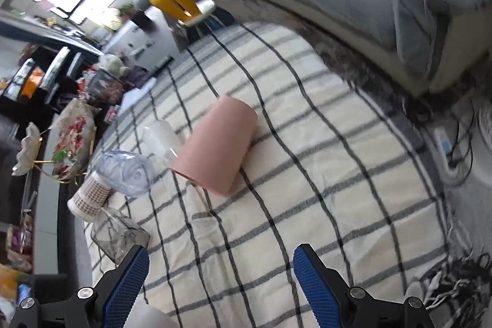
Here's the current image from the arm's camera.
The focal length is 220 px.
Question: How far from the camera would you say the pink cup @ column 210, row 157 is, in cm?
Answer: Approx. 22.7 cm

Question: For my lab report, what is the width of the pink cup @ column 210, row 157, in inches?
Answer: Approx. 2.5 in

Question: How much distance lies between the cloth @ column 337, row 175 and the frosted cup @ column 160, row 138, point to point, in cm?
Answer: Approx. 24.3 cm

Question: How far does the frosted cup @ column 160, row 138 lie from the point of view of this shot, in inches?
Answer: Approx. 12.4 in

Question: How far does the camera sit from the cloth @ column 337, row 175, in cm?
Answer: Approx. 20.9 cm

